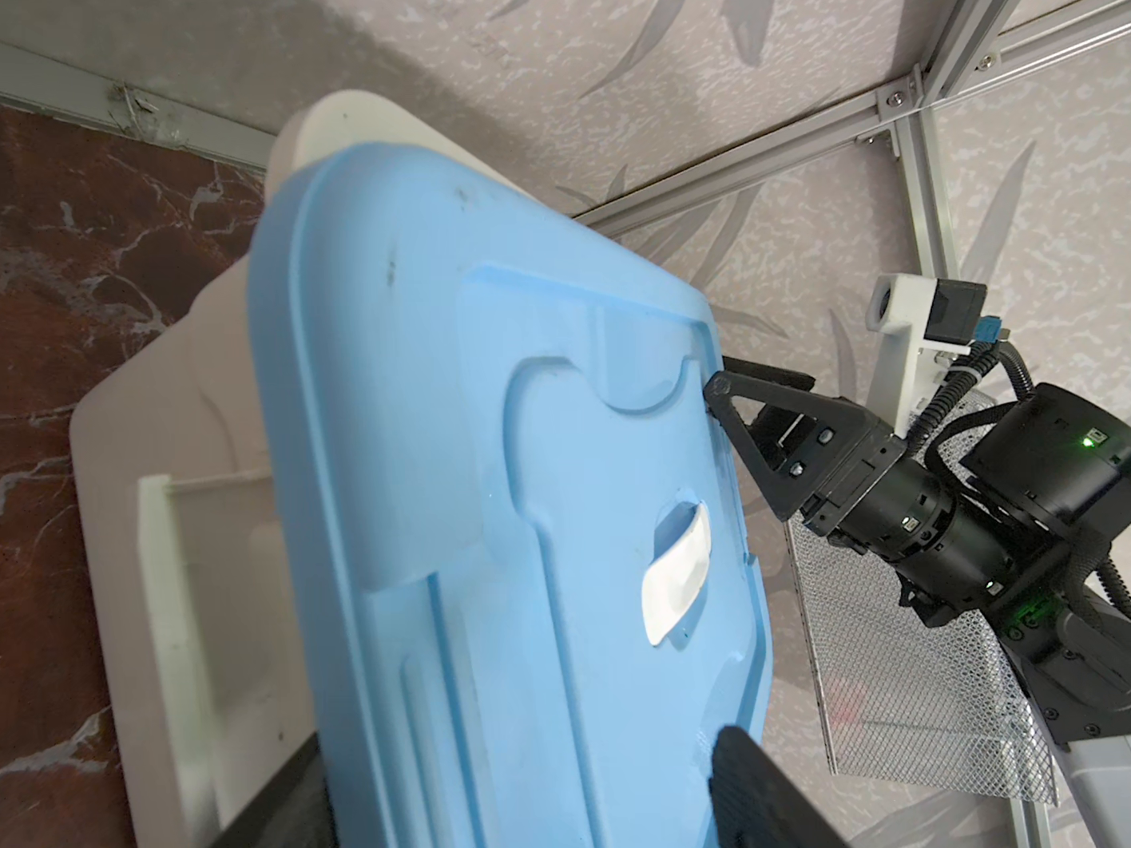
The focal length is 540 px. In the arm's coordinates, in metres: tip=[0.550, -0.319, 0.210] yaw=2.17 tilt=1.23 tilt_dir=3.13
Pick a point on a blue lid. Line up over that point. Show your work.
Blue lid: at (495, 471)
Spot straight below the gripper: (486, 759)
Offset right in the picture ~ -0.004 m
Offset up in the picture ~ 0.050 m
Picture right, in the arm's axes = (cos(yaw), sin(yaw)) = (cos(2.17), sin(2.17)) = (-0.564, 0.826)
Picture up, in the arm's axes = (-sin(yaw), cos(yaw)) = (-0.826, -0.564)
Move = offset right * picture right + offset up * picture up = -0.004 * (-0.564, 0.826) + 0.050 * (-0.826, -0.564) = (-0.039, -0.032) m
New position = tip + move = (0.550, -0.319) + (-0.039, -0.032) = (0.511, -0.351) m
Distance to move = sqrt((-0.039)**2 + (-0.032)**2) = 0.050 m
Already lined up (within 0.02 m)? 0.050 >= 0.02, so no
